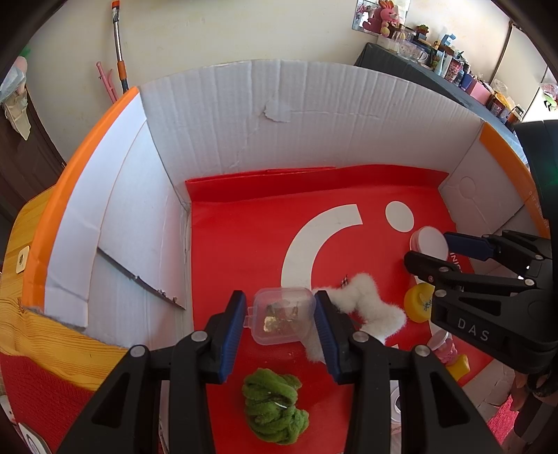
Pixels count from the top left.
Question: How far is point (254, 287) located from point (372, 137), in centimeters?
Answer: 13.9 cm

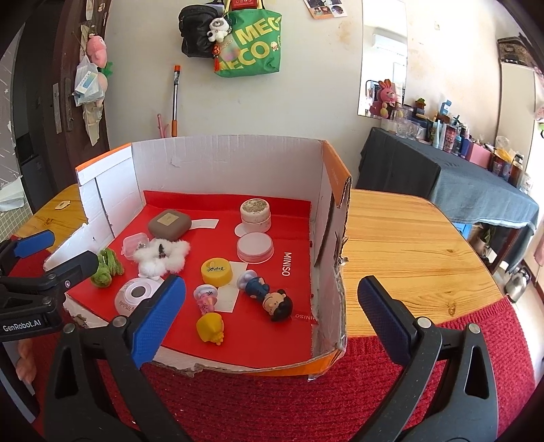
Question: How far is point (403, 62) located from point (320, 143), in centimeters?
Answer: 119.8 cm

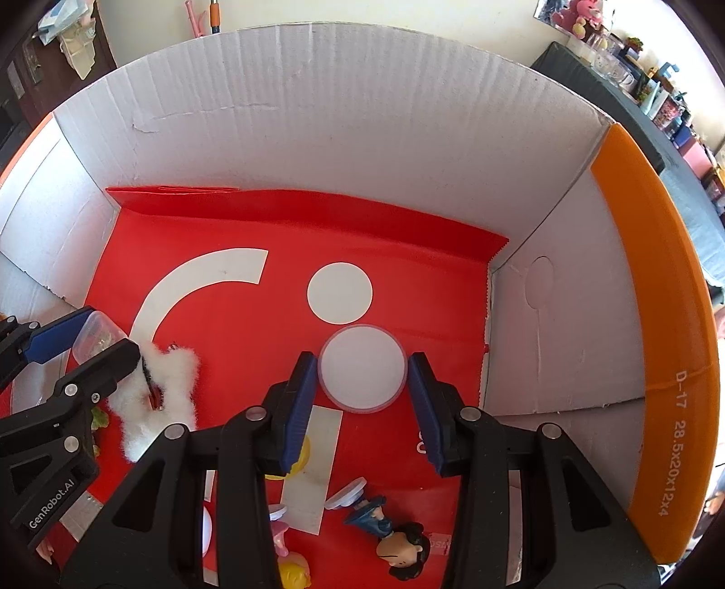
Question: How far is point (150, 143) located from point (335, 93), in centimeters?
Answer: 10.2 cm

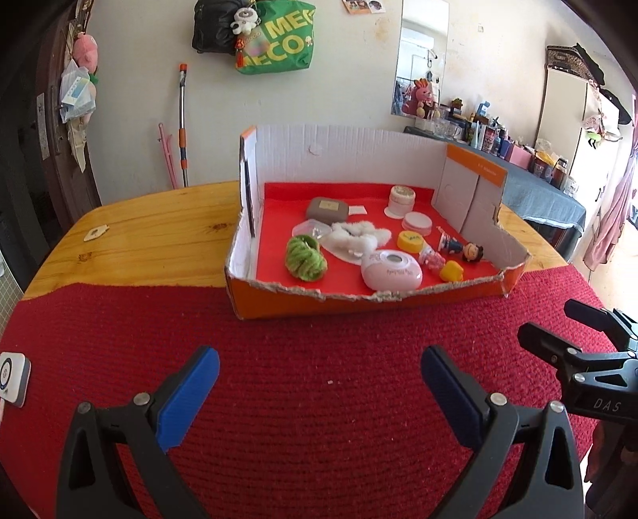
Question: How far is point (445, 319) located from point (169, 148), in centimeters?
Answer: 134.9 cm

